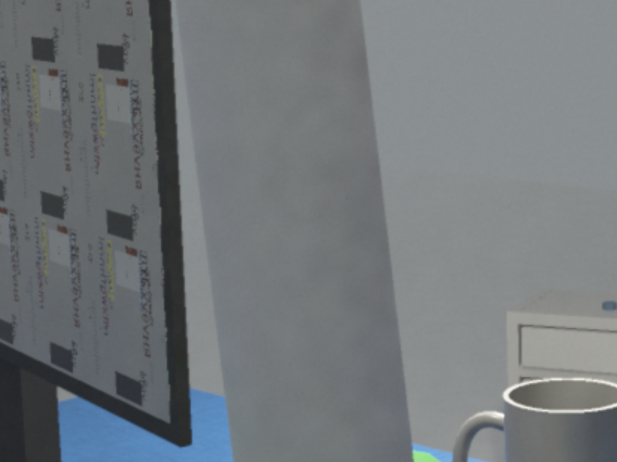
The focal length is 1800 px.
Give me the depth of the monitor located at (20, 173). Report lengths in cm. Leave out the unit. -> 112.4
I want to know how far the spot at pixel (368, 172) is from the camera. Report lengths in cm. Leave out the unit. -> 70.9
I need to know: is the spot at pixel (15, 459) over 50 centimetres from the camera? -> Yes
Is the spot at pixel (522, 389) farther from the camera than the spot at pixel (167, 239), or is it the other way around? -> spot at pixel (522, 389)
